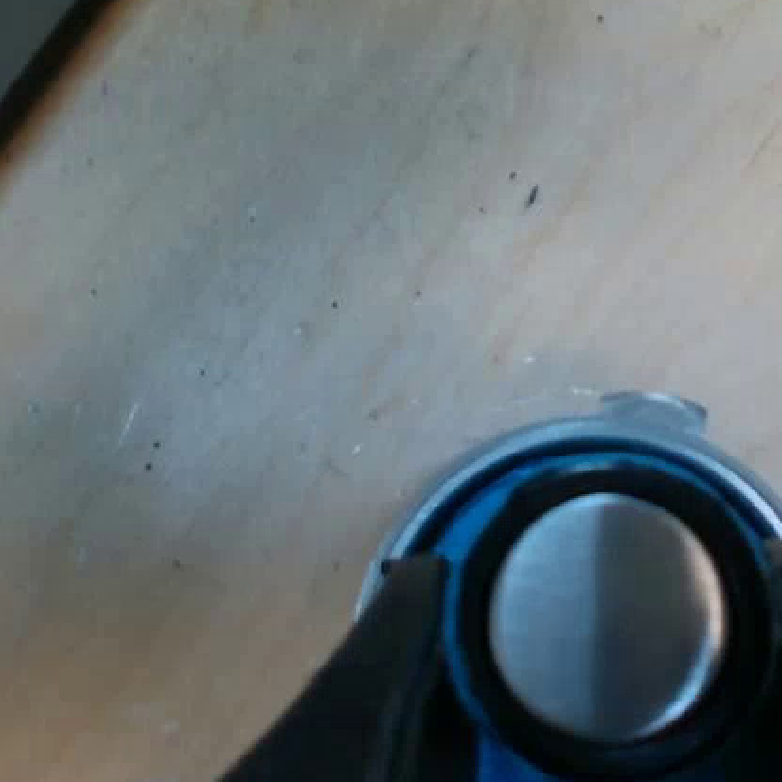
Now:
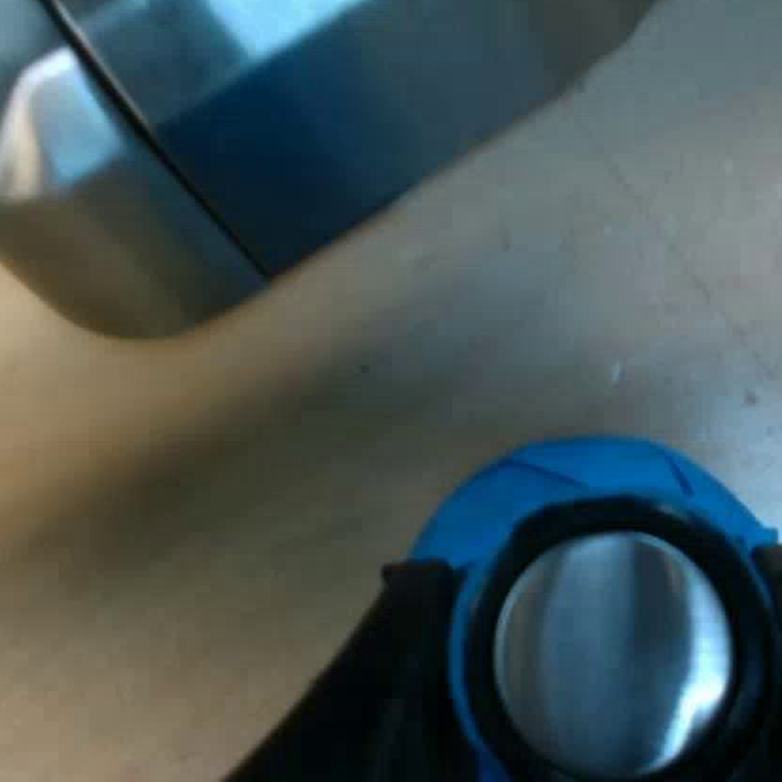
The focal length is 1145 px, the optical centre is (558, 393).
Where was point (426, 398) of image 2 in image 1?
out of view
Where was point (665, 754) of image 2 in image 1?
moved
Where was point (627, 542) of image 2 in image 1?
moved
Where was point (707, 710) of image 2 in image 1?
moved
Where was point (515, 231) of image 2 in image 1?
out of view
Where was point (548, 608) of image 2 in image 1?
moved
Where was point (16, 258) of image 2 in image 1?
out of view
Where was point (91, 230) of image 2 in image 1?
out of view
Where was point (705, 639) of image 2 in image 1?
moved
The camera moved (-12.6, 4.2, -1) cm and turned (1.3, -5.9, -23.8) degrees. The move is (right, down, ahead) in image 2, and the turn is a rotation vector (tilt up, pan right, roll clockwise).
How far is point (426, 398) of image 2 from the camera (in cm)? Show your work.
Same point in image 1: out of view, so can't triangulate
Depth by eye ≈ 16.1 cm
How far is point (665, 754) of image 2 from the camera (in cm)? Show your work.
Same point in image 1: it moved, so can't triangulate
Depth by eye ≈ 8.7 cm
